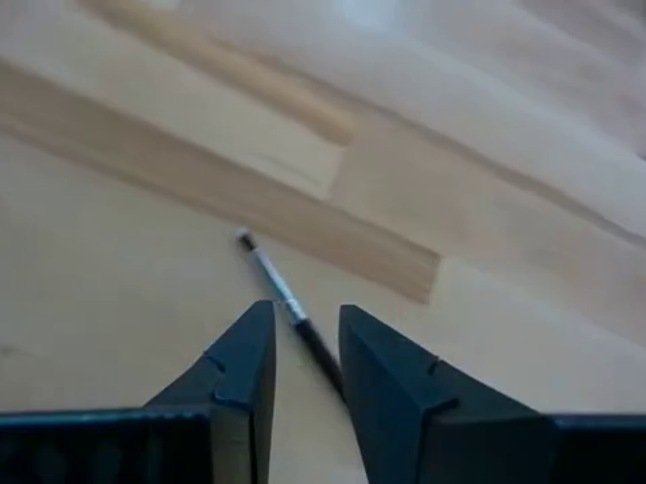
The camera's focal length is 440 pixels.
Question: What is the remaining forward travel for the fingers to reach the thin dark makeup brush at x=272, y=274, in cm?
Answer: 4.6 cm forward.

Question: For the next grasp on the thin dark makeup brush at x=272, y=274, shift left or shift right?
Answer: Left, as far as I can tell.

